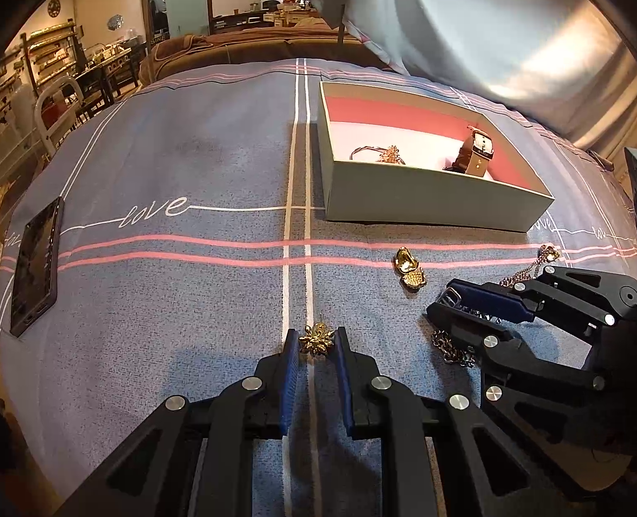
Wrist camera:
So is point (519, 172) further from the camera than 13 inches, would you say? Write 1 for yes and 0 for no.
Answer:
0
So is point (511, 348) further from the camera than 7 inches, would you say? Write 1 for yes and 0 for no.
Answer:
0
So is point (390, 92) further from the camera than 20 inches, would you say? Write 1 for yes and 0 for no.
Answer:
0
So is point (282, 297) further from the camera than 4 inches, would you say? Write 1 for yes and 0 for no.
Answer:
1
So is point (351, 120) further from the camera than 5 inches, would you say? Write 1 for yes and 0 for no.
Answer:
1
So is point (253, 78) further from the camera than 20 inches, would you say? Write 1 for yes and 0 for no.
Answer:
0
